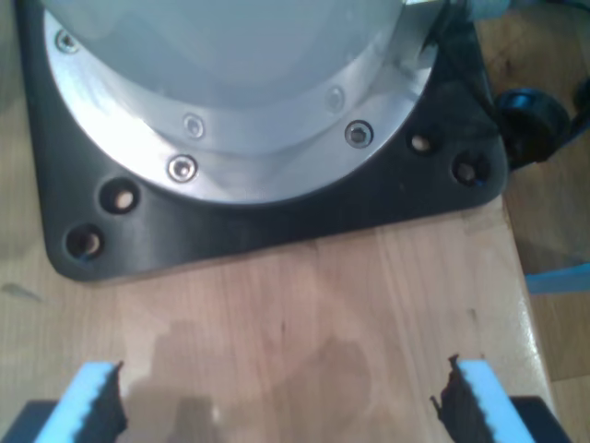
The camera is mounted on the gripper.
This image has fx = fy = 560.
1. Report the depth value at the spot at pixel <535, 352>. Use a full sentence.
From the viewpoint of this photo, the spot at pixel <535, 352> is 6.9 in away.
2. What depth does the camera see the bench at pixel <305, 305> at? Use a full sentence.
Along the camera's viewing axis, the bench at pixel <305, 305> is 7.0 in out.
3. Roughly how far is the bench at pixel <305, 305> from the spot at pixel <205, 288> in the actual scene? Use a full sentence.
A string stretched from the bench at pixel <305, 305> to the spot at pixel <205, 288> would measure 1.3 in.
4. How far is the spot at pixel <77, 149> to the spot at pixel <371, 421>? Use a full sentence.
The spot at pixel <77, 149> and the spot at pixel <371, 421> sit about 4.9 in from each other.
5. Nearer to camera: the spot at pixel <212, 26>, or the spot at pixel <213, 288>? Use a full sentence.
Comparing how far the spot at pixel <212, 26> and the spot at pixel <213, 288> are from the camera, the nearer is the spot at pixel <212, 26>.
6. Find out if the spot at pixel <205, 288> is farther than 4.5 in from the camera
Yes
